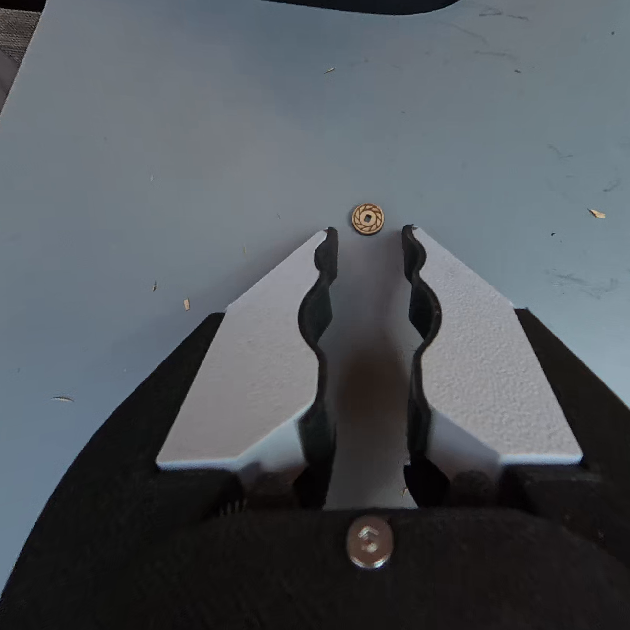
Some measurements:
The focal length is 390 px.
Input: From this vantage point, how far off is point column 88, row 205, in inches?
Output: 6.8 inches
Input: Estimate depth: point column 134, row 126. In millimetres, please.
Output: 176 millimetres
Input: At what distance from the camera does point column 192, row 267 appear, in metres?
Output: 0.163 metres
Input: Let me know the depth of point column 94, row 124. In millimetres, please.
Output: 179 millimetres
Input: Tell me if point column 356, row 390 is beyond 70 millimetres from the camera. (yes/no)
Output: yes
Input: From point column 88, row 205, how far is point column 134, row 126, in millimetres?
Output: 39 millimetres
